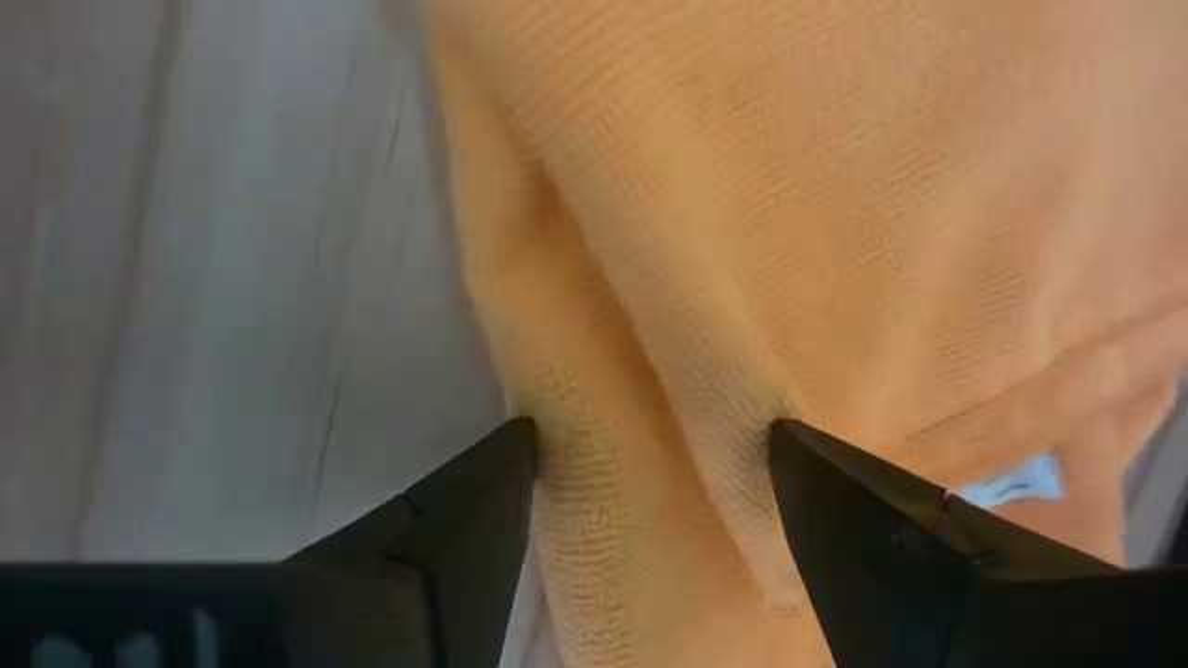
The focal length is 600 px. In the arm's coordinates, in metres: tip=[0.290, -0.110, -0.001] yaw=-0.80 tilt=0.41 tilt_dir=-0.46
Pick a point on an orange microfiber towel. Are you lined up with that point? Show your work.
Orange microfiber towel: at (823, 205)
Going straight down, the gripper lands at: (645, 430)
Error right in the image ≈ 0.042 m
Error up in the image ≈ 0.042 m
Image right, in the arm's axes = (cos(yaw), sin(yaw)) = (cos(-0.80), sin(-0.80)) = (0.697, -0.717)
Image up, in the arm's axes = (-sin(yaw), cos(yaw)) = (0.717, 0.697)
Move = error right × image right + error up × image up = 0.042 × (0.697, -0.717) + 0.042 × (0.717, 0.697) = (0.059, -0.001) m
Target = tip + move = (0.290, -0.110) + (0.059, -0.001) = (0.349, -0.111) m
Length of the move = √(0.059² + (-0.001)²) = 0.059 m
Lined up (within 0.02 m)? 0.059 ≥ 0.02, so no
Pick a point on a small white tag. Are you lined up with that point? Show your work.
Small white tag: at (1033, 481)
Going straight down, the gripper lands at: (645, 430)
Error right in the image ≈ 0.119 m
Error up in the image ≈ -0.032 m
Image right, in the arm's axes = (cos(yaw), sin(yaw)) = (cos(-0.80), sin(-0.80)) = (0.697, -0.717)
Image up, in the arm's axes = (-sin(yaw), cos(yaw)) = (0.717, 0.697)
Move = error right × image right + error up × image up = 0.119 × (0.697, -0.717) + (-0.032) × (0.717, 0.697) = (0.060, -0.108) m
Target = tip + move = (0.290, -0.110) + (0.060, -0.108) = (0.350, -0.218) m
Length of the move = √(0.060² + (-0.108)²) = 0.124 m
Lined up (within 0.02 m)? 0.124 ≥ 0.02, so no
